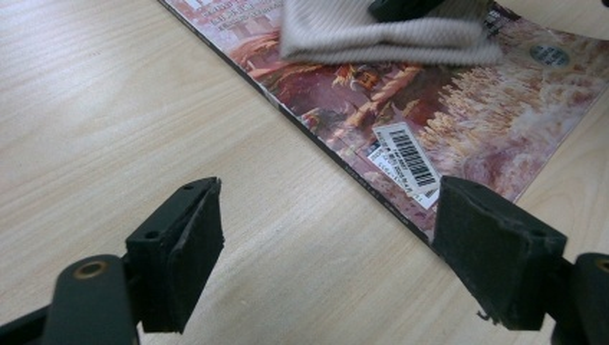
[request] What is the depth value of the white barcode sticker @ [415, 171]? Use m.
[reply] About 0.146 meters.
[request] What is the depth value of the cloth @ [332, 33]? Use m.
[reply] About 0.177 meters.
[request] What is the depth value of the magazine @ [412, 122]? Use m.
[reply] About 0.162 meters.
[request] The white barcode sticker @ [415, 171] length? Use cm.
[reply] About 3.8 centimeters.
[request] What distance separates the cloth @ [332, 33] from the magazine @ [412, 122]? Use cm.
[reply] About 6.8 centimeters.
